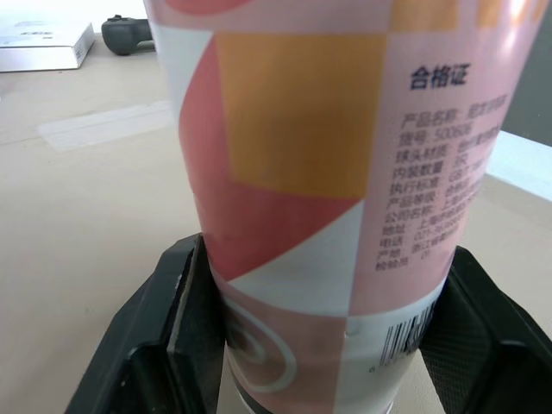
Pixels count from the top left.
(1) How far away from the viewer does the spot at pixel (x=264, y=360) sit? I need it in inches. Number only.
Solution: 2.7
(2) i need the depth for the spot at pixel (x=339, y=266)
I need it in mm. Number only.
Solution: 54
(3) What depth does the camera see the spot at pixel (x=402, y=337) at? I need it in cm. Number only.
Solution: 6.5
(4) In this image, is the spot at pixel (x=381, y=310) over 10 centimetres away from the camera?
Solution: nope
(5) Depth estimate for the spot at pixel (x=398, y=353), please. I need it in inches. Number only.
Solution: 2.6
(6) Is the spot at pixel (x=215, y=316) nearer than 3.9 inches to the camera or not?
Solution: yep
